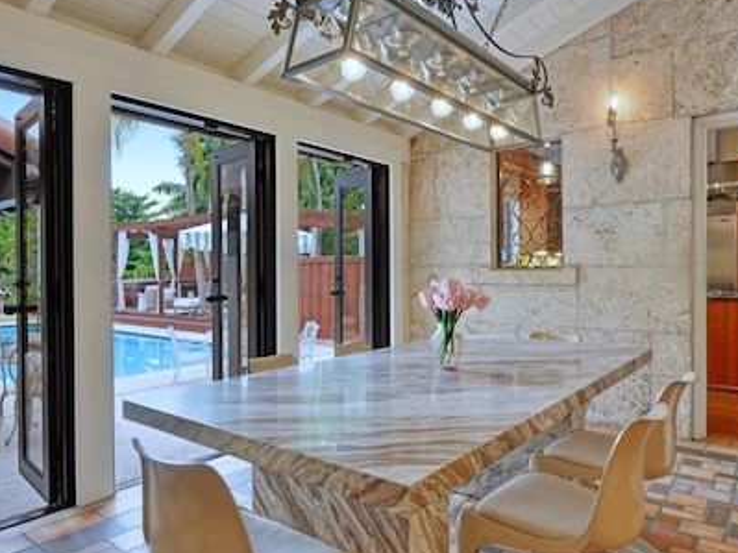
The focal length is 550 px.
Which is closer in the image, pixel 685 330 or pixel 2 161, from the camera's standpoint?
pixel 2 161

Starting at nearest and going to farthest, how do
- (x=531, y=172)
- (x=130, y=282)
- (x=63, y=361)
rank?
(x=63, y=361) → (x=531, y=172) → (x=130, y=282)

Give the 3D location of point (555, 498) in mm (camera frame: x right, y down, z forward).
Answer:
(576, 702, 1828)

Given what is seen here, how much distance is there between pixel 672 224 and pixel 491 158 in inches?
57.6

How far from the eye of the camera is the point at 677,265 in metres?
4.18

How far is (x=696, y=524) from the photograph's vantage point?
280 centimetres

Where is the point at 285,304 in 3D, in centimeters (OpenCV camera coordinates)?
(-61, 20, 386)

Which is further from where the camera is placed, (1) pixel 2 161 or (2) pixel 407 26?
(1) pixel 2 161

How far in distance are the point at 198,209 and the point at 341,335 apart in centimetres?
974

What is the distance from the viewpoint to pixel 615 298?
440cm

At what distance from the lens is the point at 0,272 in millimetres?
3702

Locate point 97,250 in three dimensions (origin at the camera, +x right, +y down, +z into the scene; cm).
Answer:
(-142, -14, 267)

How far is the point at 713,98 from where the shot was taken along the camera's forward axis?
13.4 ft

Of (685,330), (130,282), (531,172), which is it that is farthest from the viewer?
(130,282)

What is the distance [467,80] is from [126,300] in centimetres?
1136

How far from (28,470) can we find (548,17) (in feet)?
15.3

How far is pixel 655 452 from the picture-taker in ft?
6.85

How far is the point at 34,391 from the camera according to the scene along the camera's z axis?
2895mm

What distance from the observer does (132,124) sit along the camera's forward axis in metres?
12.2

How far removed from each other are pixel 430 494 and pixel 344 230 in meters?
4.28

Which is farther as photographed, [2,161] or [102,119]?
[2,161]

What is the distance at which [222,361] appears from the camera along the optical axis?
3952 millimetres

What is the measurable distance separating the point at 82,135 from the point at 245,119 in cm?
120
